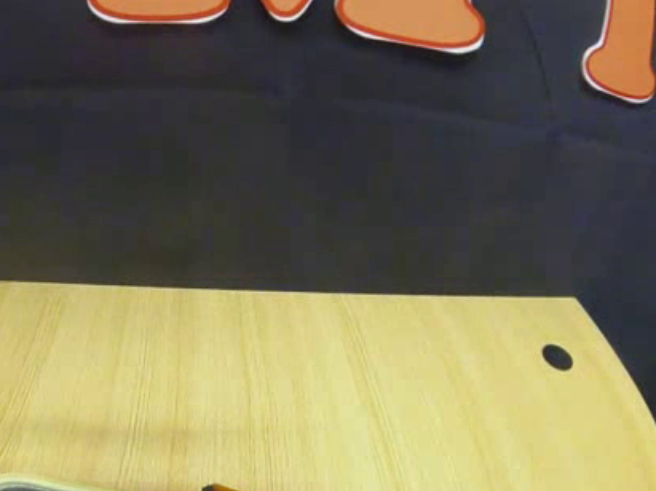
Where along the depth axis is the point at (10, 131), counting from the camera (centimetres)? 41.5 centimetres
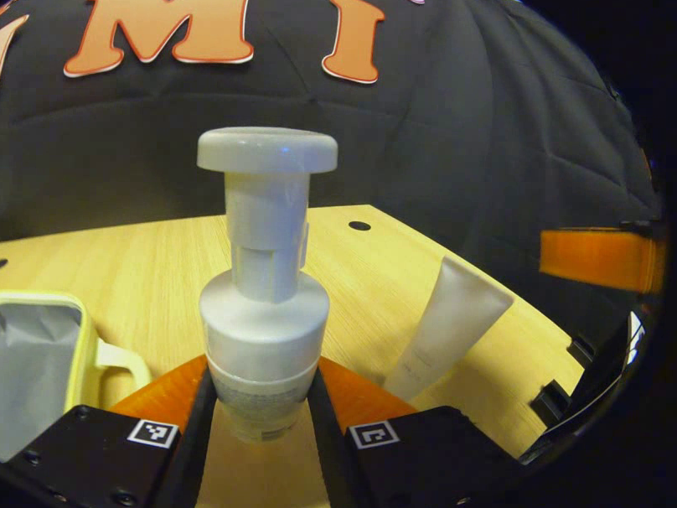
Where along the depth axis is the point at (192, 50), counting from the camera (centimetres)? 31.1 centimetres
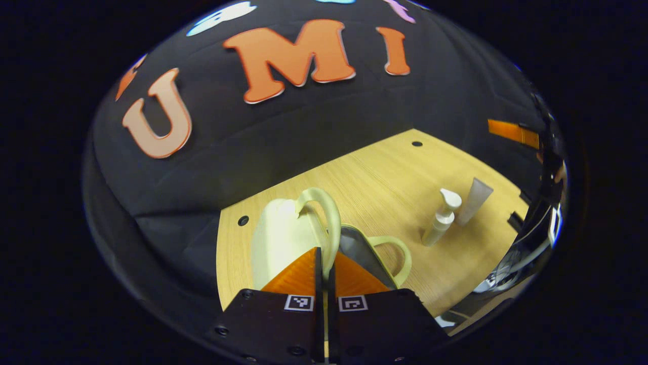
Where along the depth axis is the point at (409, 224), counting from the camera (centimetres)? 41.8 centimetres
